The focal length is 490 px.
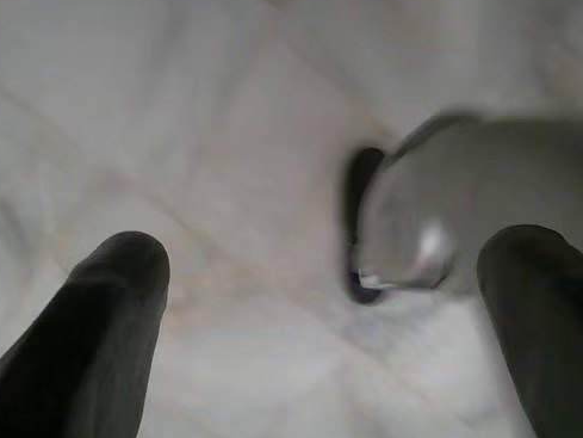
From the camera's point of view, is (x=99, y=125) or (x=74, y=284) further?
(x=99, y=125)

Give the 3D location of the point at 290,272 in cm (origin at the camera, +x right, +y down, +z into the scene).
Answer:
(-0.1, 6.7, 60.6)

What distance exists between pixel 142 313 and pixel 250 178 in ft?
1.69

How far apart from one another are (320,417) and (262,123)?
1.258 ft

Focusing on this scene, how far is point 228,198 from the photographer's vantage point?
0.60 meters

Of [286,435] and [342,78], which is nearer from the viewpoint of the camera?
[342,78]

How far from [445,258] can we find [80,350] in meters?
0.20

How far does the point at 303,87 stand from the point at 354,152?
0.318 feet

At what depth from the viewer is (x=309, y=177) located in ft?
1.93

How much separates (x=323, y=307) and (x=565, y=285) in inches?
21.41

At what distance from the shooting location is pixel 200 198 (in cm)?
60.0

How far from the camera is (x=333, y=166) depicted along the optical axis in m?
0.59

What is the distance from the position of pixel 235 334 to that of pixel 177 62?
343mm

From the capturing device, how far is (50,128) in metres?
0.60

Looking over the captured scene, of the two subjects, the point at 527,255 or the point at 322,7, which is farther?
the point at 322,7

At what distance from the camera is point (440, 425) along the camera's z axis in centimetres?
62.6

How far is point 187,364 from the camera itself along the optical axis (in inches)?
24.84

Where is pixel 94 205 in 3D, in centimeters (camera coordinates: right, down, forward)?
(-24.8, -1.6, 61.1)

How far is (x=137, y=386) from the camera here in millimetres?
83

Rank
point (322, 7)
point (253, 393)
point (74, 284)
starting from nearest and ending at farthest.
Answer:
point (74, 284) → point (322, 7) → point (253, 393)

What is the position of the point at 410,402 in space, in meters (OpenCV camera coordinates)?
(0.155, 0.238, 0.623)

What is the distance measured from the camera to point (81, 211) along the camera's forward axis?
61.4cm

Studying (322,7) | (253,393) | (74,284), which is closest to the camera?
(74,284)
